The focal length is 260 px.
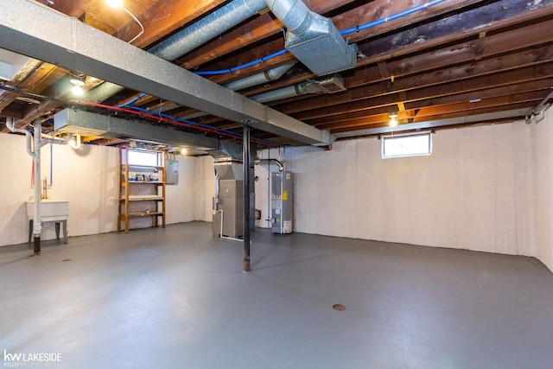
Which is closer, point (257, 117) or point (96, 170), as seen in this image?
point (257, 117)

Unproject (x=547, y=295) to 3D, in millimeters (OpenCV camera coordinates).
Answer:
(2814, 1149, 2703)

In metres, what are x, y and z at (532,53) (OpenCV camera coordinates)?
(2.32, -1.19, 2.36)

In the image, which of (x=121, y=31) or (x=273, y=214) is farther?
(x=273, y=214)

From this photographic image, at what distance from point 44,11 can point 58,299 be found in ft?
8.26

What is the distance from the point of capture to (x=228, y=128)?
4914 mm

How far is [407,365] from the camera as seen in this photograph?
168 centimetres

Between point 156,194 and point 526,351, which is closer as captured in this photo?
point 526,351

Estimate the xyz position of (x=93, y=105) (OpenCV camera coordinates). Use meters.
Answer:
(-2.25, -0.97, 3.20)

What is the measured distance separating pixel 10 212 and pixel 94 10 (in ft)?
17.0

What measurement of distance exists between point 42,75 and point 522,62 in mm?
4628

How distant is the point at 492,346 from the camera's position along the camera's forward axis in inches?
73.5

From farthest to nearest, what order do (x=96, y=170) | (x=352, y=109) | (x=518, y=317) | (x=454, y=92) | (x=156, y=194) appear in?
(x=156, y=194) > (x=96, y=170) > (x=352, y=109) > (x=454, y=92) > (x=518, y=317)

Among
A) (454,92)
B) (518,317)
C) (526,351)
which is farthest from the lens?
(454,92)

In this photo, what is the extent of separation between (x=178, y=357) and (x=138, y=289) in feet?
4.64

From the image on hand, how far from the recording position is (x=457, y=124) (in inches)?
182

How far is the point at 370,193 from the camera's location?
5.52 metres

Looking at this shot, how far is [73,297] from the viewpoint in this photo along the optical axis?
8.59 feet

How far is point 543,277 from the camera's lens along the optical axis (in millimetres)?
3203

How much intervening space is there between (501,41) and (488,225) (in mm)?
3445

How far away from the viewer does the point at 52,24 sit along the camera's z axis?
160cm

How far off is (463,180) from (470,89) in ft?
7.16

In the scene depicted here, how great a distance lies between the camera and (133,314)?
90.7 inches
